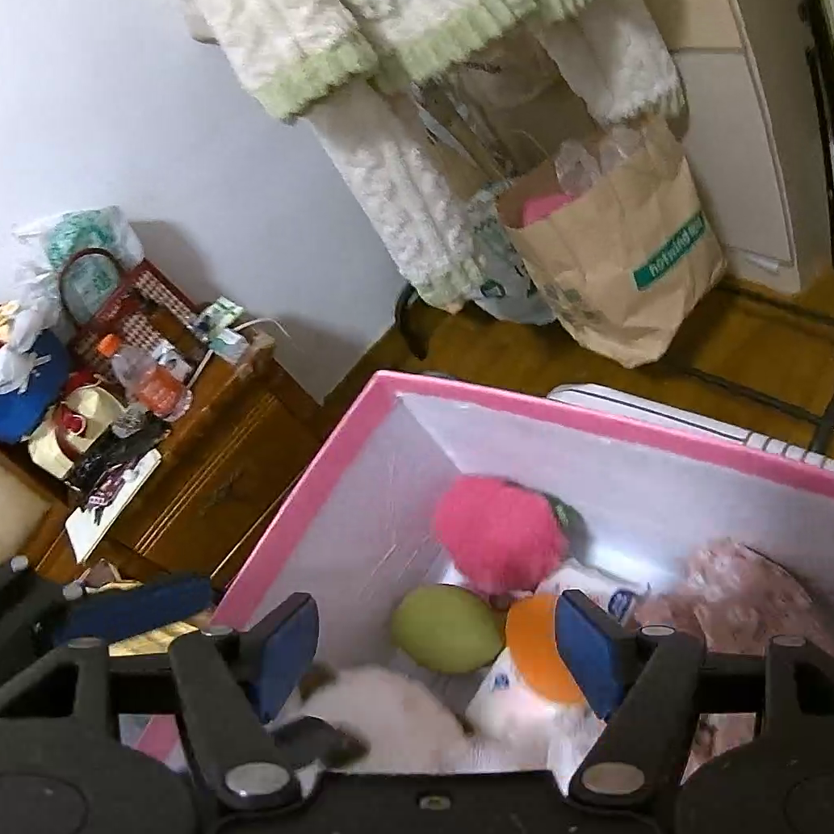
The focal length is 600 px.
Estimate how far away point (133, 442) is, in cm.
85.5
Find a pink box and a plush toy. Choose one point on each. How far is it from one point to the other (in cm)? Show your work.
Pink box: at (350, 538), depth ≈ 24.0 cm
Plush toy: at (503, 535), depth ≈ 23.2 cm
Difference in the image plane ≈ 6.0 cm
Depth difference = 24.0 - 23.2 = 0.8 cm
Straight-line distance = √(difference in the image plane² + depth difference²) = √(6.0² + 0.8²) = 6.1 cm
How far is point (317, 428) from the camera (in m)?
0.989
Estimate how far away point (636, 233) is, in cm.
79.2
